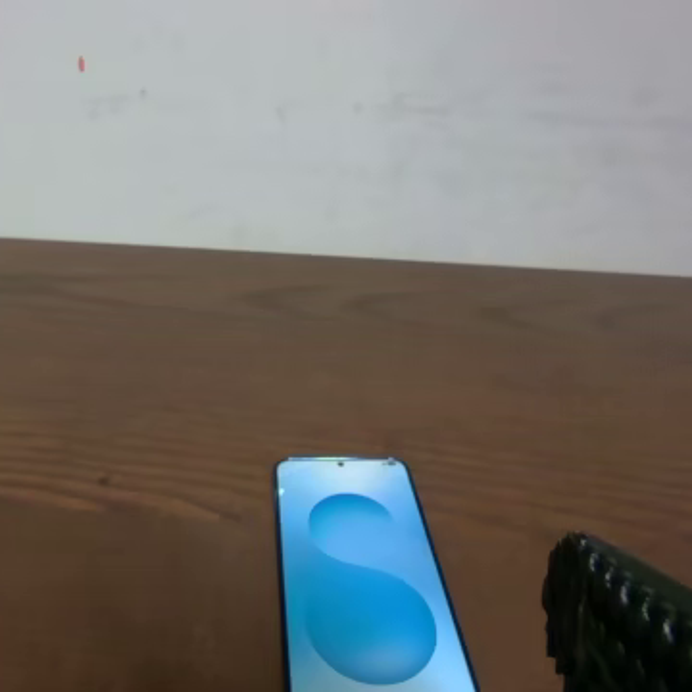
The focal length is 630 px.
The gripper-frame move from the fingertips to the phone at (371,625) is 5.0 centimeters to the right, 14.9 centimeters down and 11.3 centimeters forward.
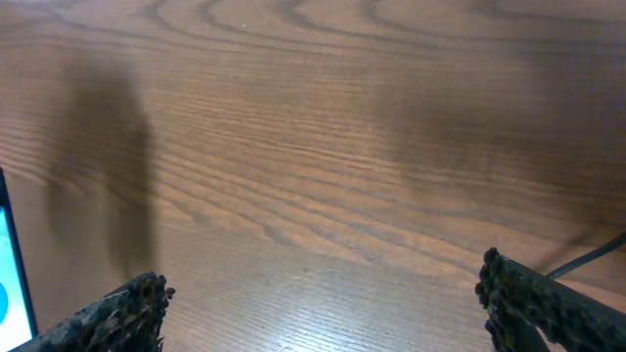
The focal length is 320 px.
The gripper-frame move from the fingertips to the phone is 21.3 centimeters to the left, 12.5 centimeters down and 9.0 centimeters forward.
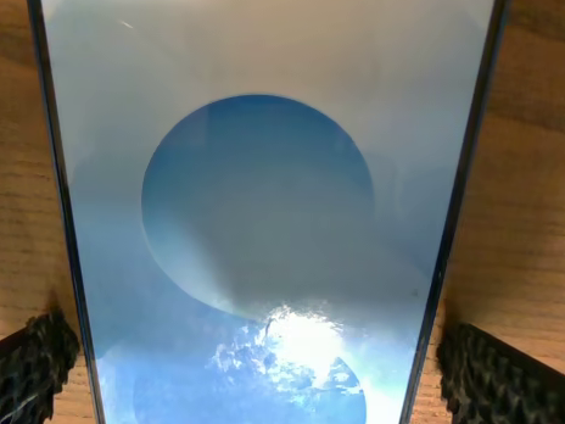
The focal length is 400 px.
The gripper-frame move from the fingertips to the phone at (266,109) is 0.3 centimeters to the right, 5.7 centimeters up and 0.2 centimeters back.
